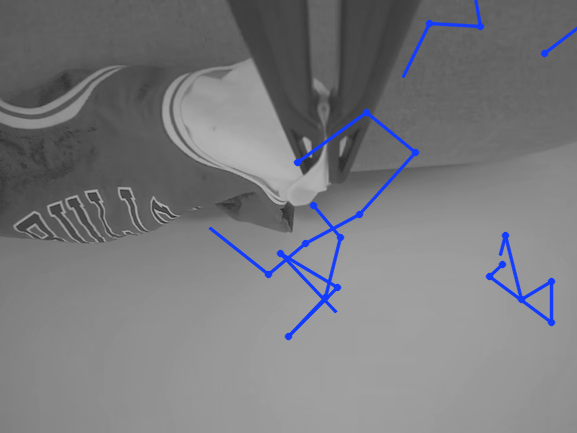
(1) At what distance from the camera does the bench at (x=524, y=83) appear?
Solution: 20.8 cm
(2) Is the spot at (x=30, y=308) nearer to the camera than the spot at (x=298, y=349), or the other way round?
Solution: The spot at (x=298, y=349)
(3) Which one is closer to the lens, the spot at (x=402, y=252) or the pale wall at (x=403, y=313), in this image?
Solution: The pale wall at (x=403, y=313)
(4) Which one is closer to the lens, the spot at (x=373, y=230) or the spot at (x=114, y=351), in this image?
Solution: The spot at (x=114, y=351)
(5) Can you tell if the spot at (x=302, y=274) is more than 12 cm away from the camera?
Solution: Yes
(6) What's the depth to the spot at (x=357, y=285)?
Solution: 27.1 cm
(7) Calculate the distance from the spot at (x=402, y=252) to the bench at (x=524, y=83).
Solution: 18.0 cm
